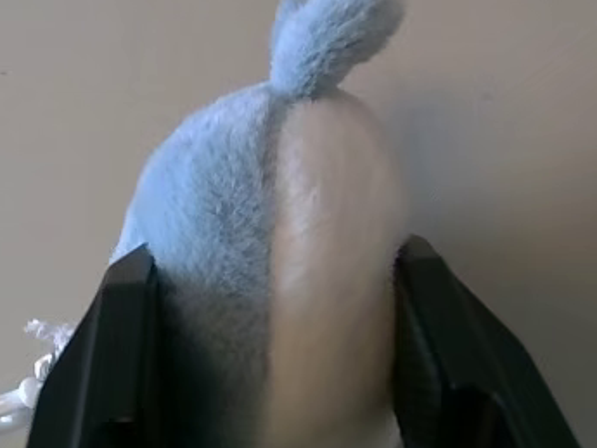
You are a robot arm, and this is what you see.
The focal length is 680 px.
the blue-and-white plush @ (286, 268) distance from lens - 11.1 centimeters.
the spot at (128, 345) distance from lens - 9.8 centimeters.
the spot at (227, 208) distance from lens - 11.4 centimeters.
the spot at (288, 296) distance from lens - 11.1 centimeters.
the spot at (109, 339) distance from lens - 9.9 centimeters.
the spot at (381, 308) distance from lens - 11.7 centimeters.
